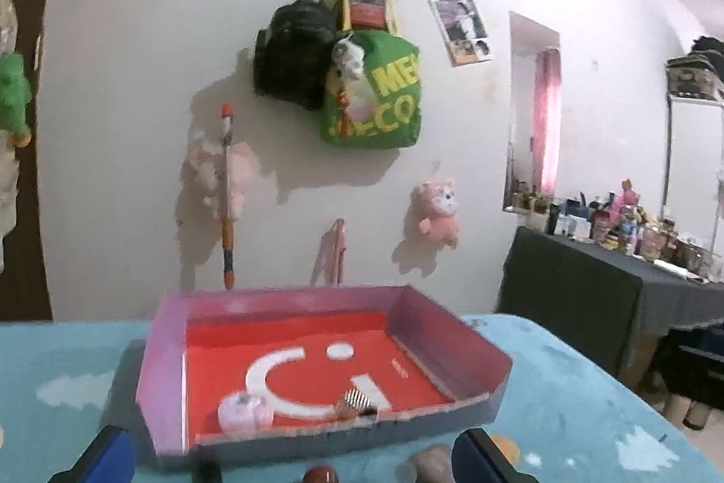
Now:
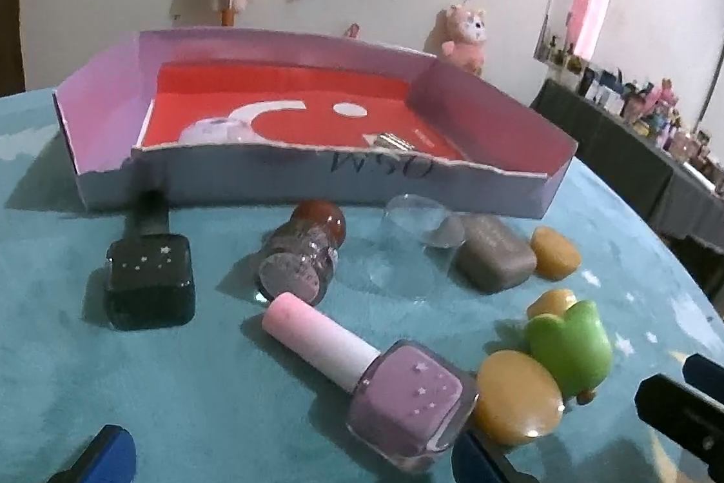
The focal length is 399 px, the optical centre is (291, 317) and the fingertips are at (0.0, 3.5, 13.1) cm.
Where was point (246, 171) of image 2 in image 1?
[270, 448]
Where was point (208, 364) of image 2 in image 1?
out of view
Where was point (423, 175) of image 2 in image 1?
[392, 426]
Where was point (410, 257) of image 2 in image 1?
out of view
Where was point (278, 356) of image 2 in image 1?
out of view
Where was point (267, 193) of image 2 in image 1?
[284, 454]
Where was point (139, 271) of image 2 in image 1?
out of view
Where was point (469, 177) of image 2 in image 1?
[426, 419]
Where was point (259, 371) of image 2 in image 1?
out of view
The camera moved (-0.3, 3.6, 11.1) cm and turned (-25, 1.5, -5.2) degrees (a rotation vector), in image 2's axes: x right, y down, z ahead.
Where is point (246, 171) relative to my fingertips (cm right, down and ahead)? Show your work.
Match in image 1: (270, 448)
Lens distortion: too large to triangulate
Depth ~ 18.2 cm
Right of the camera ~ -2.1 cm
Down from the camera ~ -7.0 cm
From the fingertips = (right, down, depth) - fingertips = (-2.1, -7.0, 18.2) - (0.0, 3.5, 13.1) = (-2.1, -10.5, 5.1) cm
Between the fingers? no
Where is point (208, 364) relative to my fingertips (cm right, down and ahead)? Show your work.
Match in image 1: out of view, so can't triangulate
Depth ~ 13.7 cm
Right of the camera = (x - centre x) * depth / focal length = (208 - 291) * 13.7 / 399 = -2.8 cm
Down from the camera = (y - centre y) * depth / focal length = (364 - 317) * 13.7 / 399 = 1.6 cm
From the fingertips = (right, down, depth) - fingertips = (-2.8, 1.6, 13.7) - (0.0, 3.5, 13.1) = (-2.8, -1.9, 0.6) cm
Between the fingers? maybe
